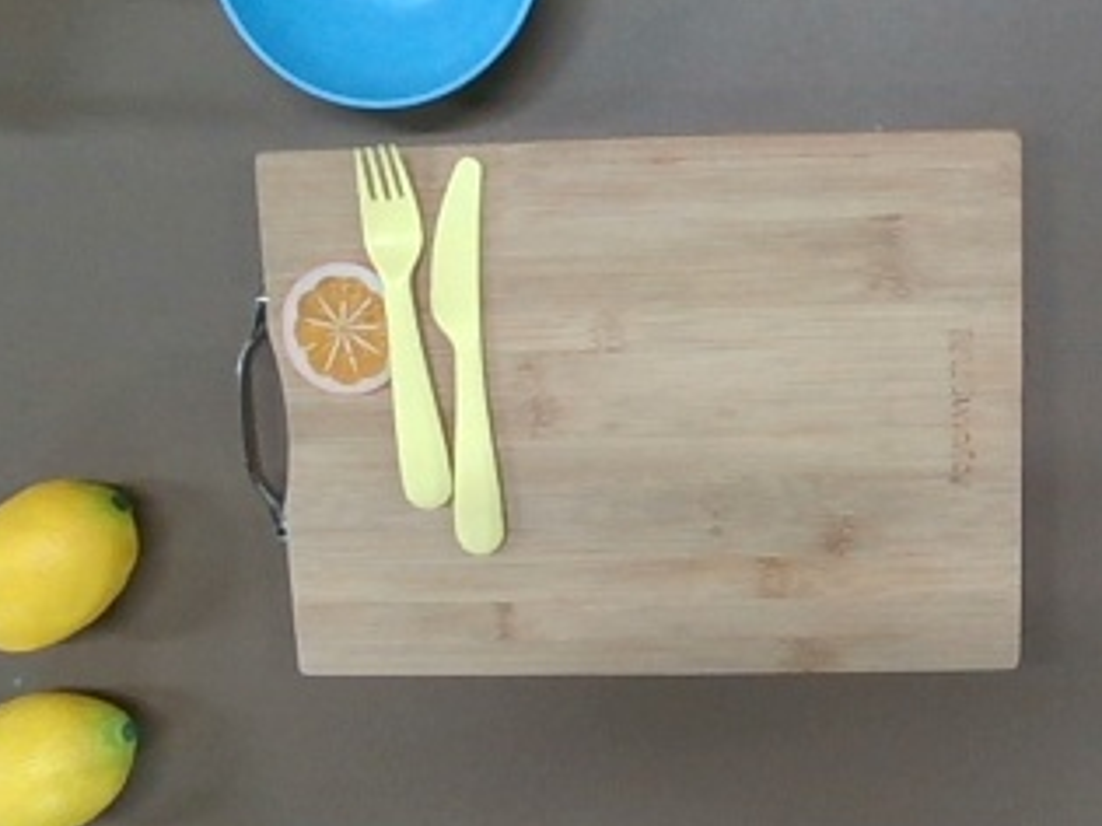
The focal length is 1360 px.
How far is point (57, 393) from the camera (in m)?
0.615
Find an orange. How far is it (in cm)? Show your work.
Pixel: (334, 309)
Edges: (334, 264), (334, 390)
Apparent size = 390 - 264 = 126 px
Real size ≈ 5.5 cm
Depth = focal length * real size / apparent size = 1360 * 5.5 / 126 = 59.4 cm
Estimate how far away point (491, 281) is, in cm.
58.6
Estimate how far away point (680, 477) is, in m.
0.597
